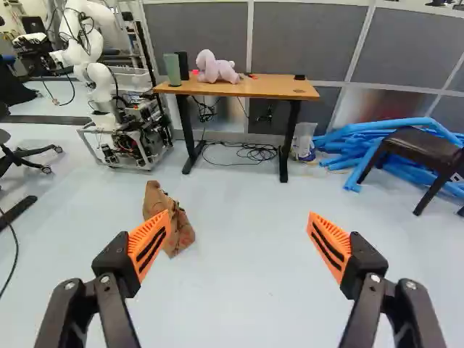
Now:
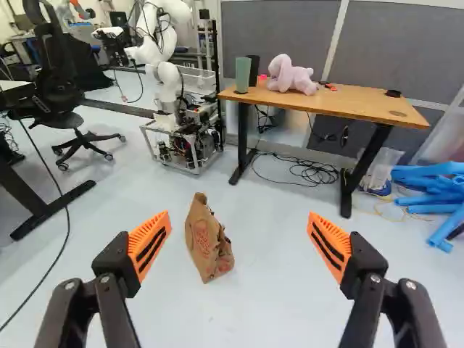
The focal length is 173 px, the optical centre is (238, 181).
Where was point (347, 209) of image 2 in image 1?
[285, 176]
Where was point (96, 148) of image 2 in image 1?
[30, 163]
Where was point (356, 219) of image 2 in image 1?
[291, 182]
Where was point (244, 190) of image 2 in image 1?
[198, 177]
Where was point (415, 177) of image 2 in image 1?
[330, 143]
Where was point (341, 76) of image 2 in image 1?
[262, 67]
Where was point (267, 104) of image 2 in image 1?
[199, 93]
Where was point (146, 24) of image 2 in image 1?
[69, 28]
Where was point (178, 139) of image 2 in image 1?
[122, 138]
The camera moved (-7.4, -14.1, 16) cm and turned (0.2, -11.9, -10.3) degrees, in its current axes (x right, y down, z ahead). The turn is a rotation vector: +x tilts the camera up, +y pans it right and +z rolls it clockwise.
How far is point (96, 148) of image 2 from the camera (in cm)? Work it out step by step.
Same point in image 1: (30, 163)
Lens distortion: too large to triangulate
Estimated depth ≈ 170.7 cm
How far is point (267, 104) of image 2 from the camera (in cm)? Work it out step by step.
Same point in image 1: (199, 93)
Lens distortion: small
With the camera's turn undone = (199, 93) rotated by (-0.2, 11.9, 10.3) degrees = (251, 93)
Disparity in x = 251 - 267 = -16 px
Pixels from centre = 251 - 238 = 13 px
Depth = (focal length · move right - pixels from centre · move ahead) / disparity = (173 · (-7.4) - 13 · 16) / (-16) = (-1280.2 - 208) / (-16) = -1488.2 / (-16) = 93.0 cm
